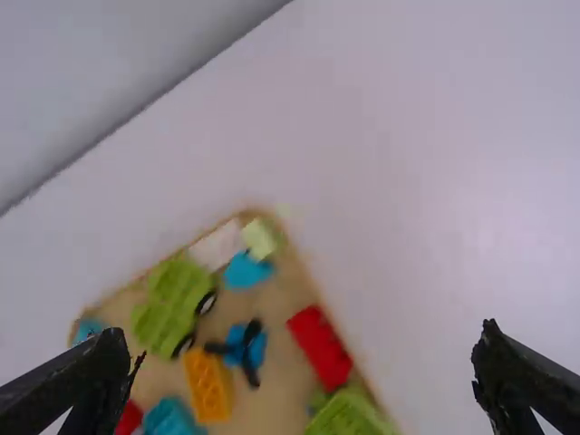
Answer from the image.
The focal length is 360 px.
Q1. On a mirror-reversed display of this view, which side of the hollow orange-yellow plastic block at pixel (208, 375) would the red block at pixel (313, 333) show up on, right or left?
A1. left

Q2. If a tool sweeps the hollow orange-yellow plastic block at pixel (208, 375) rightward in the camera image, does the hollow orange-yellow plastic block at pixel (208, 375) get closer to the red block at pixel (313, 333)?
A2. yes

